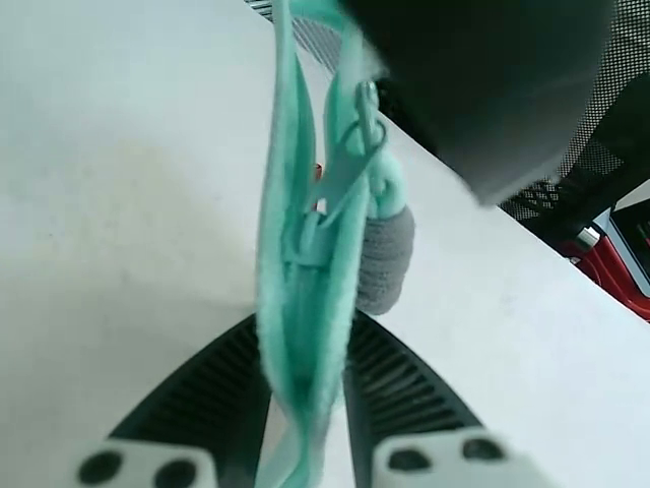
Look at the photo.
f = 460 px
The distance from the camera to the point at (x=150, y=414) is 85 millimetres.
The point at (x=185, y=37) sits 454 millimetres from the camera.
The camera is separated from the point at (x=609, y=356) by 428 millimetres.
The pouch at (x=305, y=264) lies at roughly 110 millimetres from the camera.
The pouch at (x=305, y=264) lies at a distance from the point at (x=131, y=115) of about 318 millimetres.
